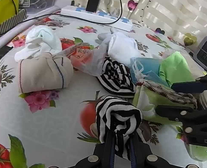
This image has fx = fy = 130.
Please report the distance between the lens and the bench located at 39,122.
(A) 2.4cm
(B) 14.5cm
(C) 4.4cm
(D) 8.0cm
B
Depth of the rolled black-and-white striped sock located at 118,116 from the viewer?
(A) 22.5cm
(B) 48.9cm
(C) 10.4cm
C
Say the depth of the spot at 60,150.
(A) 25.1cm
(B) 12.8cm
B
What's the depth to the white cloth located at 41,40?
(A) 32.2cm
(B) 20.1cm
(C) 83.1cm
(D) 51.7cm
B
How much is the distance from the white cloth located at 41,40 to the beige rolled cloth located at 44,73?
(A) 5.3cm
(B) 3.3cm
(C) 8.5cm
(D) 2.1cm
C
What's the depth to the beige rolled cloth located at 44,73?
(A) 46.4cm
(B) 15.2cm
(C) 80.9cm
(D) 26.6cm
B
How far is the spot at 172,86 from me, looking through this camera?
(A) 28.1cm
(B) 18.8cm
B
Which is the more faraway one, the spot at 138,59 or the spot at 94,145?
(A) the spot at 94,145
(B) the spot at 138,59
B
